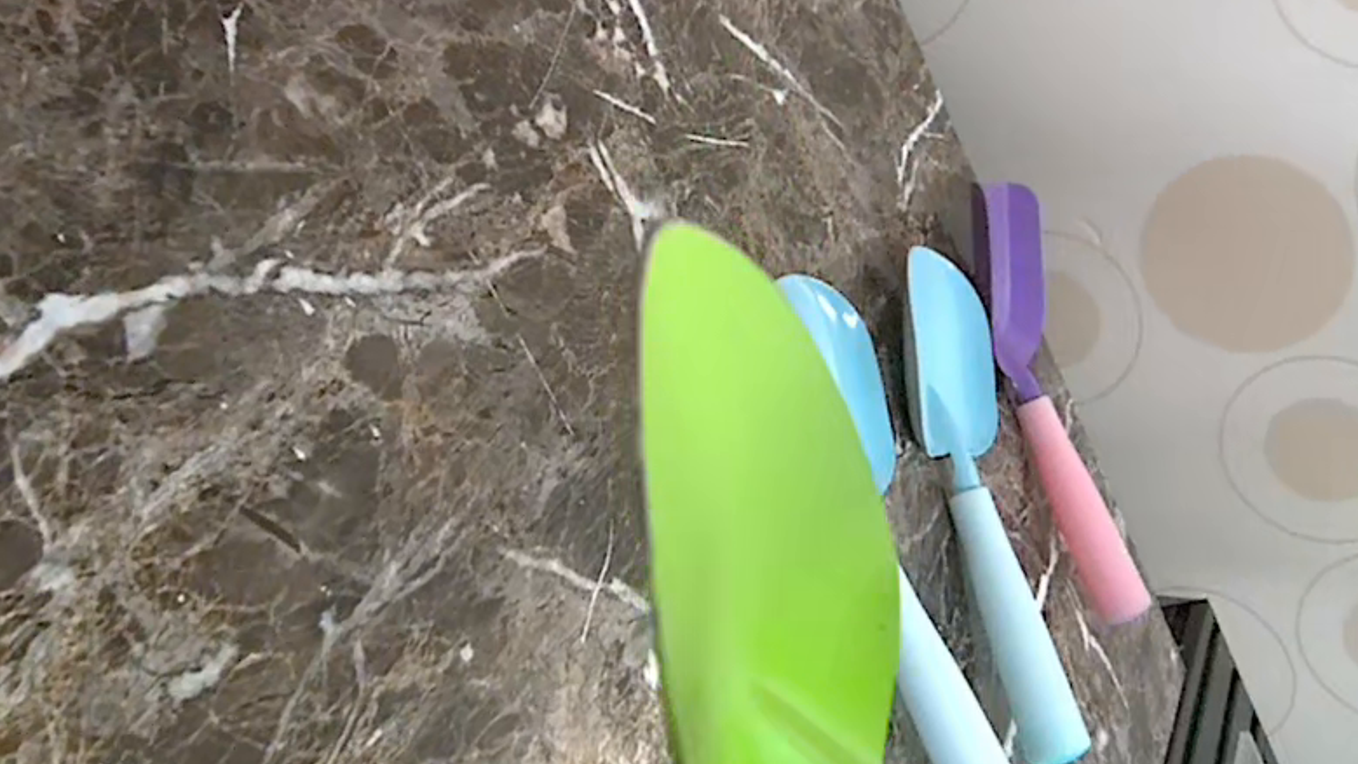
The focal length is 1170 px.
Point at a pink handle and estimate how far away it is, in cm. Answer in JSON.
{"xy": [1088, 529], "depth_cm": 54.7}
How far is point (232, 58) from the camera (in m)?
0.29
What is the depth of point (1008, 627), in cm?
46.6
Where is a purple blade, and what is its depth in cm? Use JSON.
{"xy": [1008, 210], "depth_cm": 58.5}
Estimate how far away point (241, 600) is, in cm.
24.9
